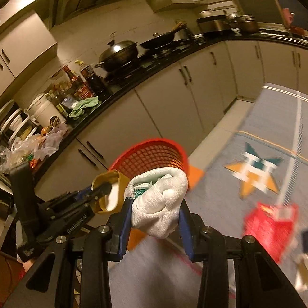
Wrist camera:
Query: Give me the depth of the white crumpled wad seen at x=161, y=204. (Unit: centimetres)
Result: Depth: 9.4 centimetres.
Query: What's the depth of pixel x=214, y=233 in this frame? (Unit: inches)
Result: 2.6 inches.
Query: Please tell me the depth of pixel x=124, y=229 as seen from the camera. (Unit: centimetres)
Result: The camera is 7.4 centimetres from pixel x=124, y=229.
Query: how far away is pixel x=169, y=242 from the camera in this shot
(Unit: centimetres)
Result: Approximately 17.9 centimetres.
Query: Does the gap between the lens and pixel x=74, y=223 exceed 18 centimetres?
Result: No
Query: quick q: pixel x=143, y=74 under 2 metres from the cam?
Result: Yes
